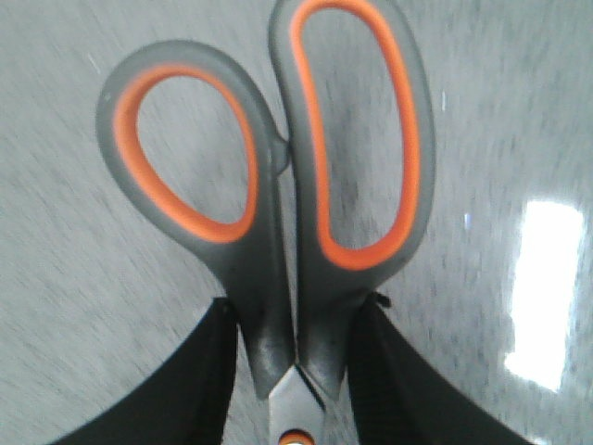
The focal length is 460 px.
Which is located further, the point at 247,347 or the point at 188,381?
the point at 247,347

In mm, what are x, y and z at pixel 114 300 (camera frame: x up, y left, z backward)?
(-54, 102, -257)

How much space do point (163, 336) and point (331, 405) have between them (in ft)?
0.48

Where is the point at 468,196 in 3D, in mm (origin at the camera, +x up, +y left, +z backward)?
(4, -79, -212)

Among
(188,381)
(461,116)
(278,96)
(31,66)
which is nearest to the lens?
(188,381)

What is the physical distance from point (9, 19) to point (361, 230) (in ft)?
0.87

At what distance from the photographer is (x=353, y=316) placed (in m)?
0.11

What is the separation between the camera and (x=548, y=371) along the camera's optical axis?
0.20 meters

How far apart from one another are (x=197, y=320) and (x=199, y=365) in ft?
0.55

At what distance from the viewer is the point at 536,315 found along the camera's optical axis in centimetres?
19.9

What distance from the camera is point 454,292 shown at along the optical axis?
0.684 feet

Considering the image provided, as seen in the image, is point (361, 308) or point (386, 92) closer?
point (361, 308)

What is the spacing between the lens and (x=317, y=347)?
115mm

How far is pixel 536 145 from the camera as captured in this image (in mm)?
207

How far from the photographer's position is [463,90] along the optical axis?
8.56 inches

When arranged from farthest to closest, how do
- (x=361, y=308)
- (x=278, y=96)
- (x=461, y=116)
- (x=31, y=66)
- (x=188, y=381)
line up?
1. (x=31, y=66)
2. (x=278, y=96)
3. (x=461, y=116)
4. (x=361, y=308)
5. (x=188, y=381)

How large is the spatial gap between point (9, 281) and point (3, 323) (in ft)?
0.08

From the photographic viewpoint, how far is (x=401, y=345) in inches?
3.59

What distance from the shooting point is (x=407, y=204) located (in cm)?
11.1

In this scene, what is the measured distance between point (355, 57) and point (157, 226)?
0.516 feet

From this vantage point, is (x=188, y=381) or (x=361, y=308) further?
(x=361, y=308)

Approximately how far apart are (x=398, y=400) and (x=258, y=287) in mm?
48

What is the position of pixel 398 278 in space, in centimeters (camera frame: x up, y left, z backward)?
(-3.5, -4.8, -21.6)
